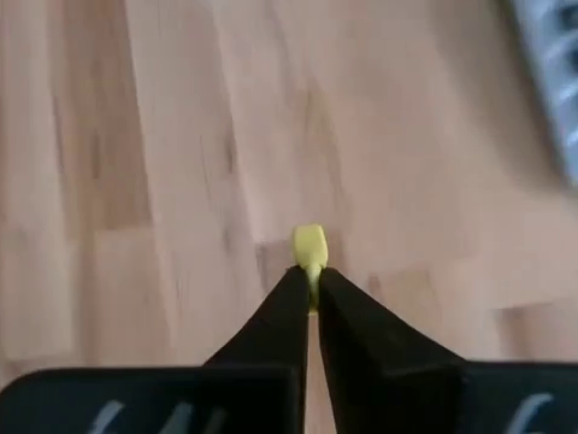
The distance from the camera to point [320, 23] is 17.4 centimeters.
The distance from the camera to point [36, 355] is 16.6 centimeters.
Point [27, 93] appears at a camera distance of 18.5 centimeters.
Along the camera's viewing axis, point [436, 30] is 16.8 centimeters out.
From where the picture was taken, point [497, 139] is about 15.9 centimeters away.
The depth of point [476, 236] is 15.4 centimeters.
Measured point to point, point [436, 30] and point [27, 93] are 19.3 centimeters apart.
